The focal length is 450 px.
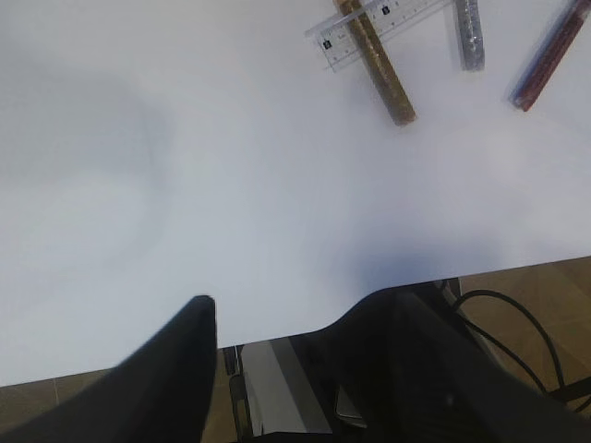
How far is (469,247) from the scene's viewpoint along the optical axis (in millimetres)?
370

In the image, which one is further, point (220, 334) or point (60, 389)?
point (60, 389)

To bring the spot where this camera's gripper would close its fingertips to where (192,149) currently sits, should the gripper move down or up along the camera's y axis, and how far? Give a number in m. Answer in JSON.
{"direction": "up", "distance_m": 0.072}

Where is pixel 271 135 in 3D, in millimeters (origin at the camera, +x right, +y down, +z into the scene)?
(-18, -53, 330)

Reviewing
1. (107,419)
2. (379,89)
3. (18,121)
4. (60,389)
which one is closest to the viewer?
(107,419)

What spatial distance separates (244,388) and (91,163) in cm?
74.9

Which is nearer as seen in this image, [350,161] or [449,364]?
[449,364]

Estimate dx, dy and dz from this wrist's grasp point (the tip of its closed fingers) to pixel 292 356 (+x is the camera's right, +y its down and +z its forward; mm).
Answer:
(-9, 232, 684)

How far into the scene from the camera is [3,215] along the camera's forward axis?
30.3 cm

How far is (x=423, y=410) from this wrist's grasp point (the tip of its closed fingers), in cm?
3.7

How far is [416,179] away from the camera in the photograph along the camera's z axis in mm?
355

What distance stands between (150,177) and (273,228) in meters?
0.09

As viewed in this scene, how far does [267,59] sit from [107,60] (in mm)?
107

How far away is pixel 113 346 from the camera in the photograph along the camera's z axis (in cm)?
32.2

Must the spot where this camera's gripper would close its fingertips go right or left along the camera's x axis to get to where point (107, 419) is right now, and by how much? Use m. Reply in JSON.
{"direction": "left", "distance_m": 0.030}

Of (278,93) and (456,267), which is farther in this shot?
(456,267)

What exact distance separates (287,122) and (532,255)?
23.3cm

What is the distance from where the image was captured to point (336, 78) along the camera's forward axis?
33.6 centimetres

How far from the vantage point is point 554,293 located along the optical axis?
3.963ft

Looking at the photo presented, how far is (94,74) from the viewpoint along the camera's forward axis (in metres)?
0.31

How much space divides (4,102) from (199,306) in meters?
0.27

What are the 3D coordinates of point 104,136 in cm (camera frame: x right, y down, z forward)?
(-13.0, -4.8, 31.0)

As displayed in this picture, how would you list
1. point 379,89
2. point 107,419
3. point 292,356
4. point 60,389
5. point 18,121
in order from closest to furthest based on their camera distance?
1. point 107,419
2. point 18,121
3. point 379,89
4. point 292,356
5. point 60,389

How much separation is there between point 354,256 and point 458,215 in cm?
9.2

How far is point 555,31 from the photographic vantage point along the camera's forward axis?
0.37 meters

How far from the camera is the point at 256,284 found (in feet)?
1.11

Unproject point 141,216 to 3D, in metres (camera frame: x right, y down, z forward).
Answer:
(-0.108, 0.006, 0.318)
